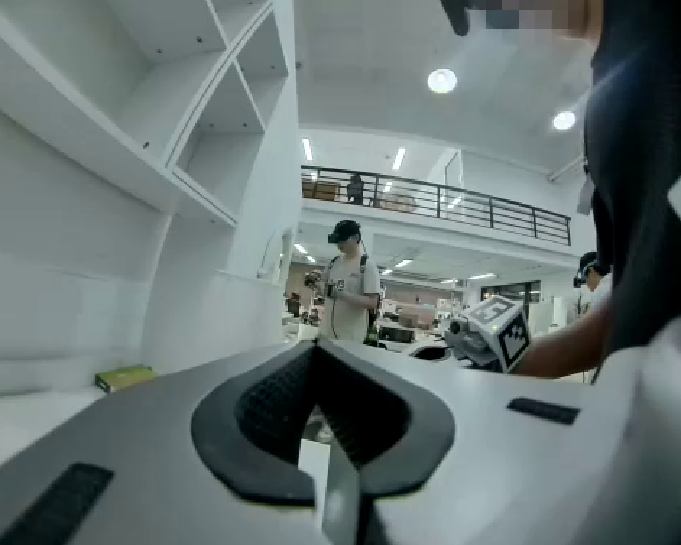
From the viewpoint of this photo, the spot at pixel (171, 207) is 45 cm away.
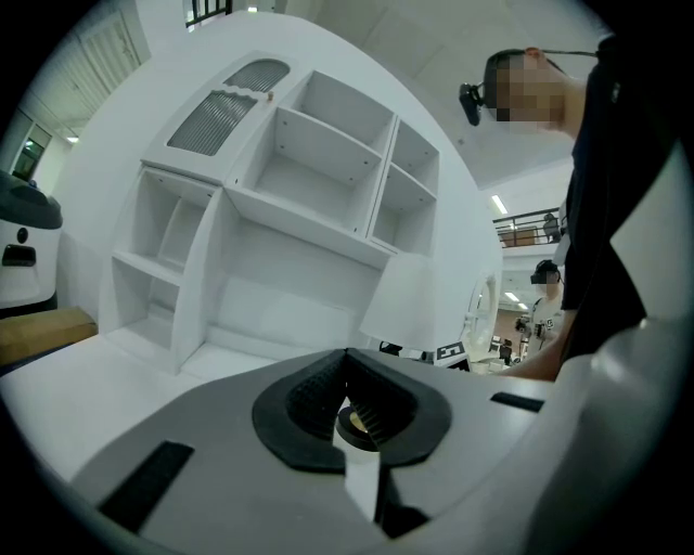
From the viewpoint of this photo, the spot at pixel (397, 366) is 8 cm away.
